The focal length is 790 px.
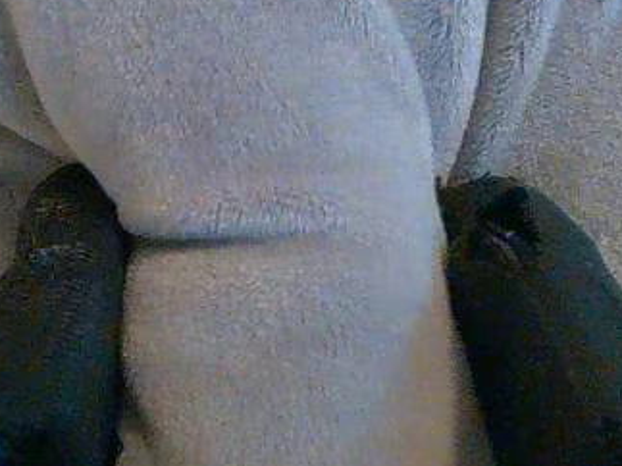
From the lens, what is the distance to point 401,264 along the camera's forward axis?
0.076 meters

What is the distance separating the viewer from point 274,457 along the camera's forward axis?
0.222 ft

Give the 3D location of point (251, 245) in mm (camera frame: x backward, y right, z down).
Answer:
(-73, -6, 1)

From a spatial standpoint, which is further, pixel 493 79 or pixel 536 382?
pixel 493 79

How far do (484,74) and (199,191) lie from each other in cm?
3.9

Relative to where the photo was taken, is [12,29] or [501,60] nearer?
[12,29]

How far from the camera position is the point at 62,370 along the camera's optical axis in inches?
2.49

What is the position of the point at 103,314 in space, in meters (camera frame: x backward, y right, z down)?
(-0.070, -0.019, 0.007)

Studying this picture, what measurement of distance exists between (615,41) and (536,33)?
1.4cm

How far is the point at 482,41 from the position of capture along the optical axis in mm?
89

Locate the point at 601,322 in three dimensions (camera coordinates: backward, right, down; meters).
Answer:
(-0.071, 0.024, 0.007)

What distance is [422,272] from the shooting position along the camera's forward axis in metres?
0.078

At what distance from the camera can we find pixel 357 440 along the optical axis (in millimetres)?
70

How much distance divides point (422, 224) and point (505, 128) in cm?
2.4

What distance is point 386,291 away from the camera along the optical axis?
2.94 inches

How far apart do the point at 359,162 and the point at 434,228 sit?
0.48 inches

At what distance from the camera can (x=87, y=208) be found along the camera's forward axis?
0.077 m

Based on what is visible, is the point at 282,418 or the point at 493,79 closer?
the point at 282,418

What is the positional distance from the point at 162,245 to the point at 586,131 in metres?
0.057

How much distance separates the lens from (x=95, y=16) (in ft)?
0.208
